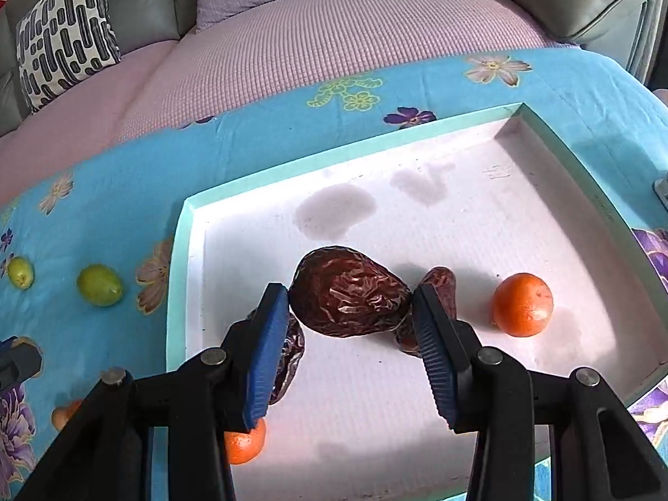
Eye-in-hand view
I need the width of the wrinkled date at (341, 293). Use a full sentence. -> A grasp on the wrinkled date at (341, 293) requires a jaw opening of about 4.2 centimeters.
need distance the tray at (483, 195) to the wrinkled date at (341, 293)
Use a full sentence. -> The 3D distance between the tray at (483, 195) and the wrinkled date at (341, 293) comes to 16.5 centimeters.
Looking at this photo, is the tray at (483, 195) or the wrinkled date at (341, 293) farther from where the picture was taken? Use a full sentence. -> Of the tray at (483, 195) and the wrinkled date at (341, 293), the more distant from the viewpoint is the tray.
